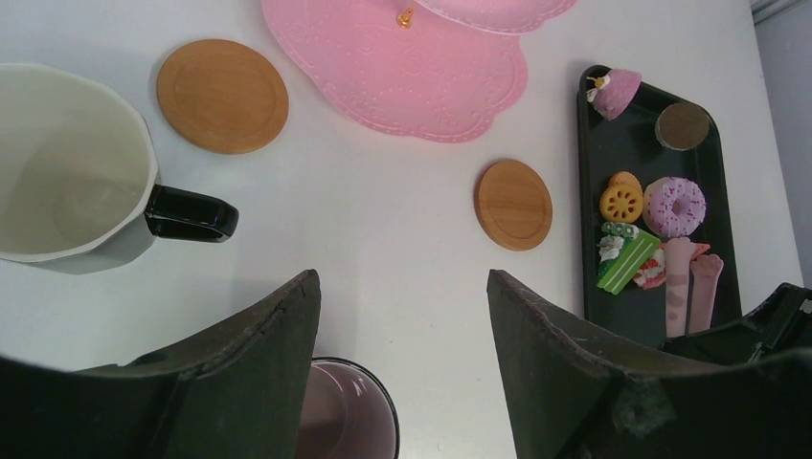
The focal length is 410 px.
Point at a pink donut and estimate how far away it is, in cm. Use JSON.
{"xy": [675, 206], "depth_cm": 46.4}
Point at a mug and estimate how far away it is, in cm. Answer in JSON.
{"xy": [88, 206], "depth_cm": 25.0}
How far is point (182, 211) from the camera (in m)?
0.192
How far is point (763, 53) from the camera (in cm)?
71.0
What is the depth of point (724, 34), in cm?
64.2
